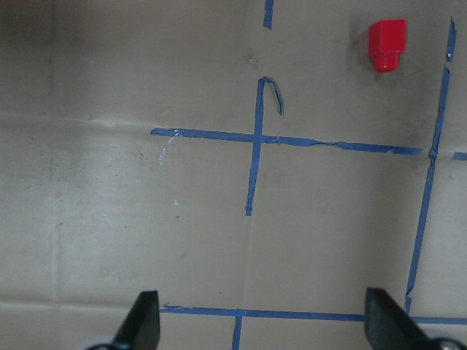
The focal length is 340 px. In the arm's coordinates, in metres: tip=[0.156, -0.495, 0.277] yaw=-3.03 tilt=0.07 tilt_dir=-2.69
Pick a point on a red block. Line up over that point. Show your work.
Red block: at (388, 36)
Going straight down, the gripper lands at: (230, 200)
Gap right in the image ≈ 0.188 m
Gap up in the image ≈ 0.192 m
Image right, in the arm's axes = (cos(yaw), sin(yaw)) = (cos(-3.03), sin(-3.03)) = (-0.994, -0.111)
Image up, in the arm's axes = (-sin(yaw), cos(yaw)) = (0.111, -0.994)
Move = gap right × image right + gap up × image up = 0.188 × (-0.994, -0.111) + 0.192 × (0.111, -0.994) = (-0.166, -0.212) m
Target = tip + move = (0.156, -0.495) + (-0.166, -0.212) = (-0.010, -0.707) m
Distance to move = √((-0.166)² + (-0.212)²) = 0.269 m
Lined up before moving (within 0.02 m)? 0.269 ≥ 0.02, so no
